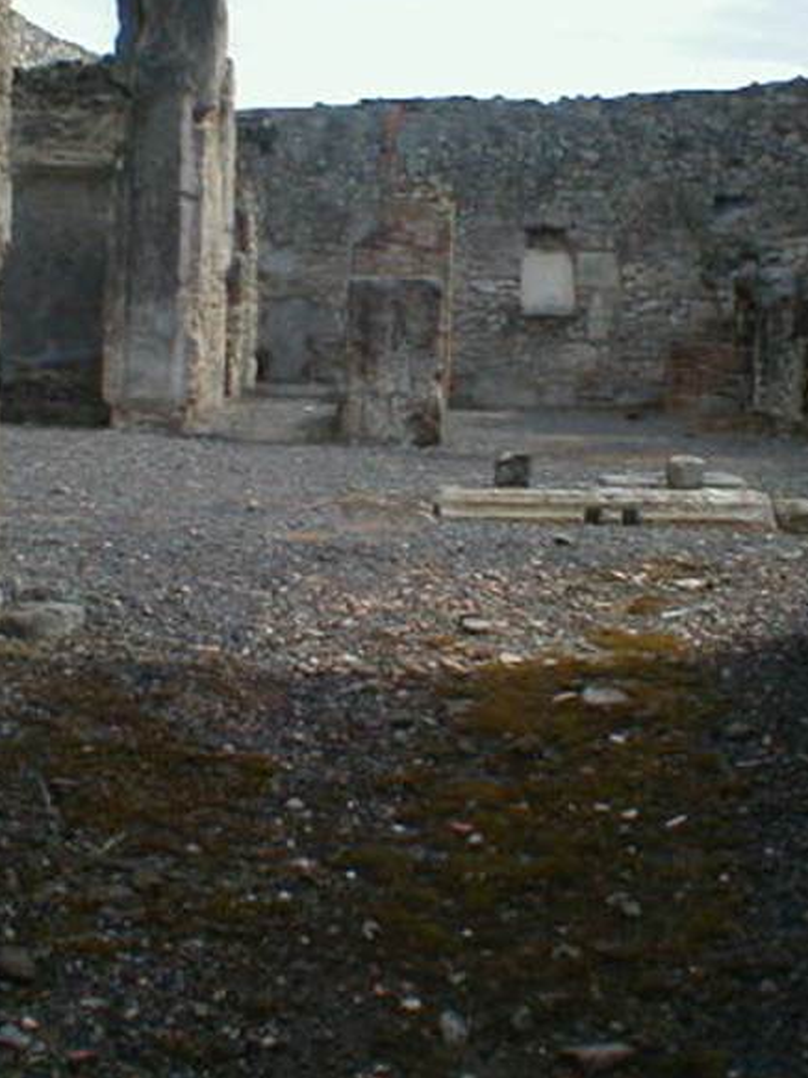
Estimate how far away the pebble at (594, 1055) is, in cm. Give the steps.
Edge pixels: (561, 1060), (638, 1050)
Physical size ≈ 12.5 cm
Apparent size = √((638 - 561)² + (1060 - 1050)²) = 78 px
Focal length ≈ 1770 px
Depth = focal length · physical size / apparent size = 1770 · 12.5 / 78 = 283.7 cm
